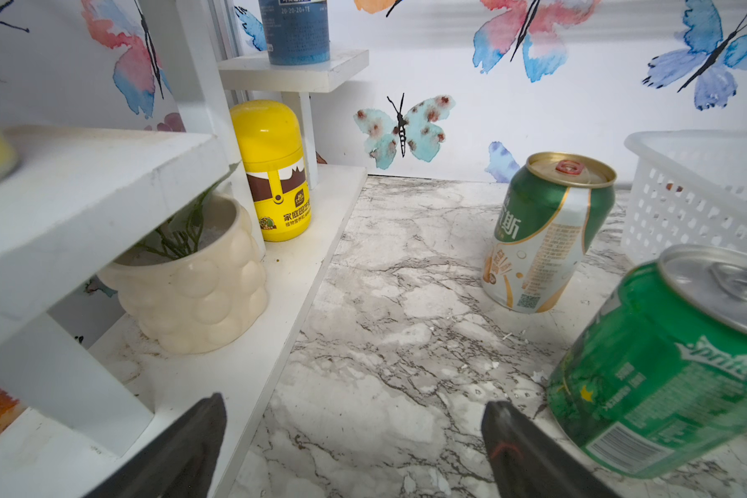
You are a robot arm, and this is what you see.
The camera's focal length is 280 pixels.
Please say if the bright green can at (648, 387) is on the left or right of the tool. Right
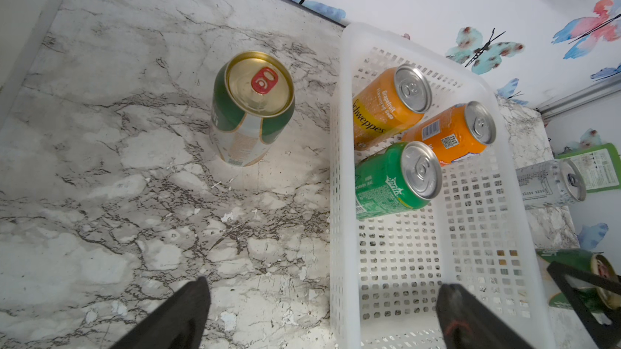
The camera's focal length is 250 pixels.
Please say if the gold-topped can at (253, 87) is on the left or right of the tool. Left
